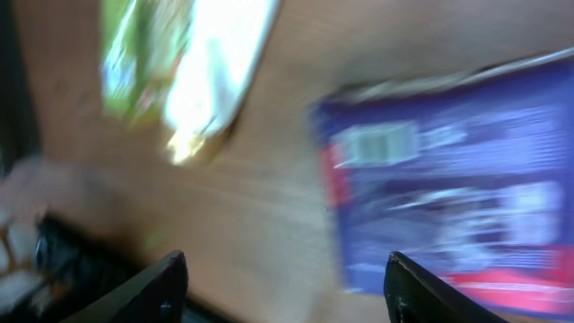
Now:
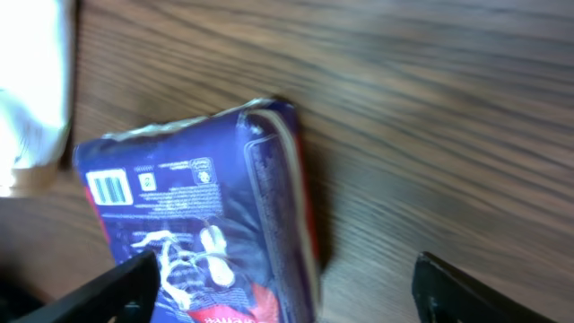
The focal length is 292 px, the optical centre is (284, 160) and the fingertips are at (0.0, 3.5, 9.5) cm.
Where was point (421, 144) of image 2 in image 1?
out of view
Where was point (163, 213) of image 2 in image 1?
[461, 169]
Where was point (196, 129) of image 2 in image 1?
[513, 79]
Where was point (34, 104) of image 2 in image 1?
[232, 63]
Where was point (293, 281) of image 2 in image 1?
out of view
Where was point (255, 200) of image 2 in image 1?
out of view
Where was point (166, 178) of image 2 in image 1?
[472, 131]
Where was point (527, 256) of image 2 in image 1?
out of view
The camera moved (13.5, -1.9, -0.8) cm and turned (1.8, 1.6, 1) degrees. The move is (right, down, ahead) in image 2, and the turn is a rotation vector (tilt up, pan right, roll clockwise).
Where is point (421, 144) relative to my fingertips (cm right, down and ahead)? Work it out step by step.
Match in image 1: out of view, so can't triangulate
Estimated depth ≈ 14.5 cm
Right of the camera = (x − centre x) × depth / focal length = (421 − 284) × 14.5 / 292 = 6.8 cm
Down from the camera = (y − centre y) × depth / focal length = (144 − 160) × 14.5 / 292 = -0.8 cm
From the fingertips = (right, down, depth) − fingertips = (6.8, -0.8, 14.5) − (0.0, 3.5, 9.5) = (6.8, -4.3, 5.0) cm
If I closed now, would that point be between the fingertips? no
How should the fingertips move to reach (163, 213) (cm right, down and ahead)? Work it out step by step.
Match in image 1: (461, 169)
Lens distortion: small
Without the rotation = (461, 169) rotated by (-1.8, -1.6, -1) degrees = (450, 175)
Disparity in x = 450 − 163 = 287 px
Pixels from centre = 450 − 284 = 166 px
Depth = (focal length × move right − pixels from centre × move ahead) / disparity = (292 × 13.5 − 166 × (-0.8)) / 287 = (3942 − (-132.8)) / 287 = 4074.8 / 287 = 14.2 cm
Right of the camera = (x − centre x) × depth / focal length = (163 − 284) × 14.2 / 292 = -5.9 cm
Down from the camera = (y − centre y) × depth / focal length = (213 − 160) × 14.2 / 292 = 2.6 cm
From the fingertips = (right, down, depth) − fingertips = (-5.9, 2.6, 14.2) − (0.0, 3.5, 9.5) = (-5.9, -0.9, 4.7) cm
If I closed now, would that point be between the fingertips? no
